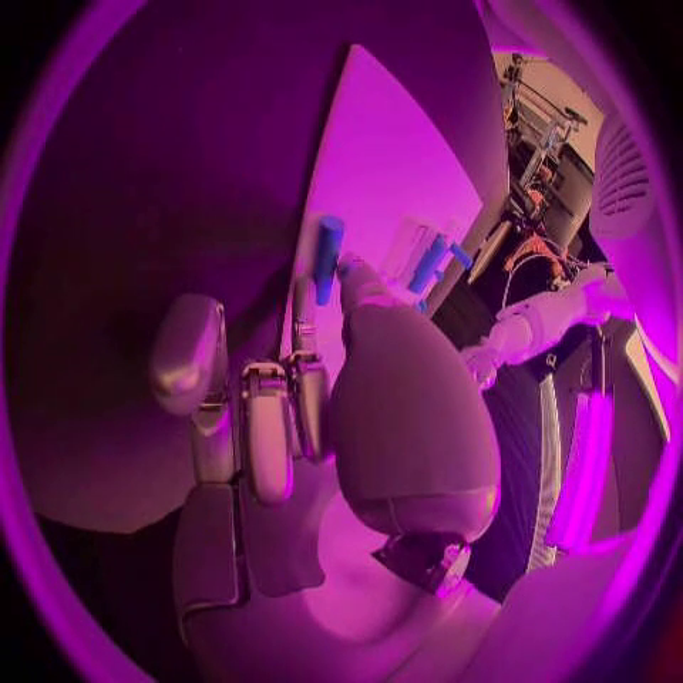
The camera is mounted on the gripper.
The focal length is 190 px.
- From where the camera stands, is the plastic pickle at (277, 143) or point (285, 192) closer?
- not in frame
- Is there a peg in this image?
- yes
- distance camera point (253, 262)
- 9.5 cm
